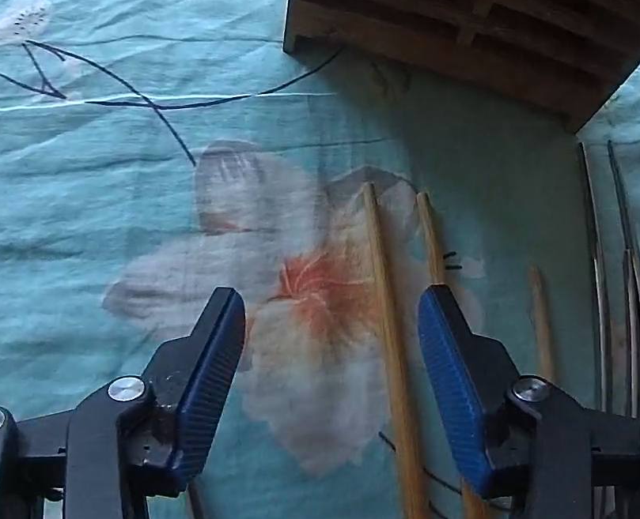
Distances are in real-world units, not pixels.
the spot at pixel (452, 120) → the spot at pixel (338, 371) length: 4.3 in
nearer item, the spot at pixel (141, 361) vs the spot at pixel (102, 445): the spot at pixel (102, 445)
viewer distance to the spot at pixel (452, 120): 7.2 in
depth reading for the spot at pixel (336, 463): 5.1 in
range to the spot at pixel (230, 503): 4.8 in
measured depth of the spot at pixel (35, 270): 5.2 in
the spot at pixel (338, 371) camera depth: 5.5 in
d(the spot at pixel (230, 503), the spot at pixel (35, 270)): 3.5 in
